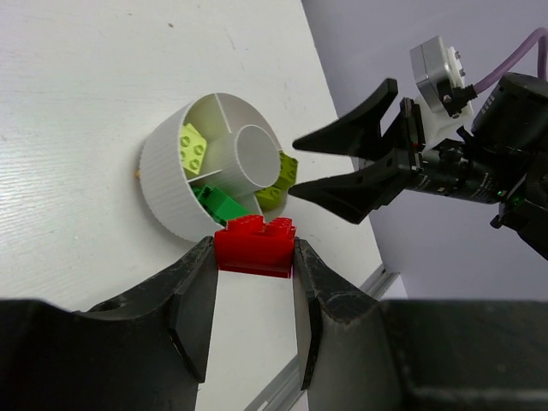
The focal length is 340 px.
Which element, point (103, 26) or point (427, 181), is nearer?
point (427, 181)

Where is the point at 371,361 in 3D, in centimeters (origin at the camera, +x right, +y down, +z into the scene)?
(1.4, 2.0, 4.4)

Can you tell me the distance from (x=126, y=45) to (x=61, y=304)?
0.280 m

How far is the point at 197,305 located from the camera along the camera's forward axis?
0.329 feet

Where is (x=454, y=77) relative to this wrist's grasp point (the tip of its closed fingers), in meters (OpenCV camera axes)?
(0.138, -0.110, 0.087)

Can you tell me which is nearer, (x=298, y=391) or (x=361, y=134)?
(x=361, y=134)

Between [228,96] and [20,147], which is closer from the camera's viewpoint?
[20,147]

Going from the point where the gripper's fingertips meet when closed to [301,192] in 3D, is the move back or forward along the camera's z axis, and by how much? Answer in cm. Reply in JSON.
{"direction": "forward", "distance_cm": 18.6}

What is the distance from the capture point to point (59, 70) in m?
0.315

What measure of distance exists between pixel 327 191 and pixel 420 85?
0.122 m

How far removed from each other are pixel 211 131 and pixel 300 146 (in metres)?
0.100

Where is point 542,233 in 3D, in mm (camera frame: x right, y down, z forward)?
(243, 22, 293)

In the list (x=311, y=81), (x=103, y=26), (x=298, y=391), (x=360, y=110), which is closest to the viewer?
(x=360, y=110)

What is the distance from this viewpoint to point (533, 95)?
261 mm

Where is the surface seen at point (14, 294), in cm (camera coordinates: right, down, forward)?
(-19.6, 6.6, 25.7)

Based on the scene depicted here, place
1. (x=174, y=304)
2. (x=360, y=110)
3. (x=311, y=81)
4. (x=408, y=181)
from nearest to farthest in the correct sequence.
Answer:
(x=174, y=304), (x=408, y=181), (x=360, y=110), (x=311, y=81)

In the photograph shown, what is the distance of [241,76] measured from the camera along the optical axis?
1.686 feet

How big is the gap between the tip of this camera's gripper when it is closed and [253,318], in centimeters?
31.3

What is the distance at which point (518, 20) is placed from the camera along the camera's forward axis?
22.30 inches

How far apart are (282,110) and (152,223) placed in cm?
32.8

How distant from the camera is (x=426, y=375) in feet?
0.099

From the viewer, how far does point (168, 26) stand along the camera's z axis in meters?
0.425

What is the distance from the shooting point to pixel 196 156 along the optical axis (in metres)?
0.319

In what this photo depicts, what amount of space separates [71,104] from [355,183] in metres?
0.277

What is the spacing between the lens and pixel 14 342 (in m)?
0.034

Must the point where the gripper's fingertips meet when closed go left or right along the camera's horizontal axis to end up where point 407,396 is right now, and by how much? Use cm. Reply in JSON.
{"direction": "right", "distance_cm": 1.9}

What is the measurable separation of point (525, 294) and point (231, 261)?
30.16 inches
